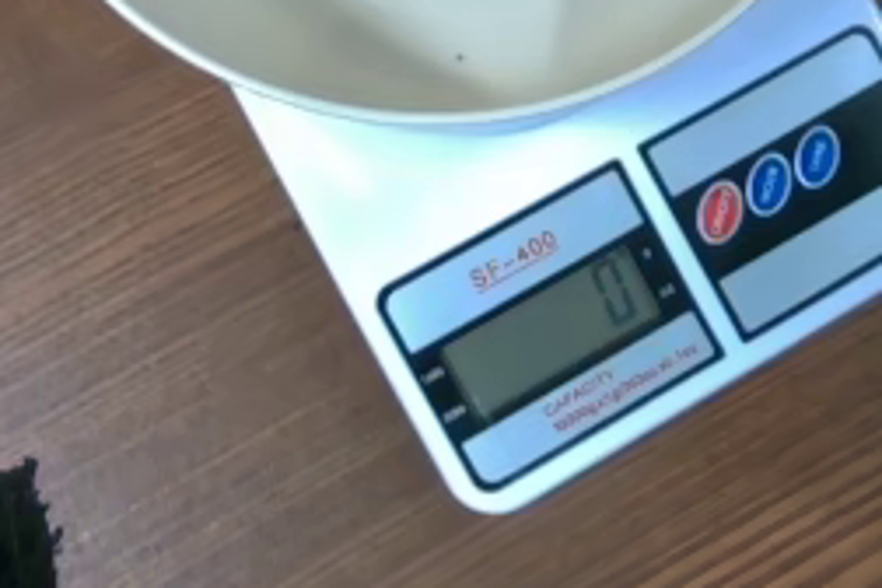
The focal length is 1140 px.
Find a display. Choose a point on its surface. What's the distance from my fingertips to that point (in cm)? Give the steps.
Where the fingertips would meet: at (592, 540), depth ≈ 9.5 cm
Display: at (589, 309), depth ≈ 27.6 cm
Forward = object depth - fingertip depth = 27.6 - 9.5 = 18.1 cm
Right of the fingertips ≈ -0.2 cm
Down from the fingertips ≈ 0.8 cm
Distance = √(forward² + right² + down²) = √(18.1² + (-0.2)² + 0.8²) = 18.1 cm
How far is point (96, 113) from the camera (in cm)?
29.3
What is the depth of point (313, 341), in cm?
28.8
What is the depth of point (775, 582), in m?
0.288
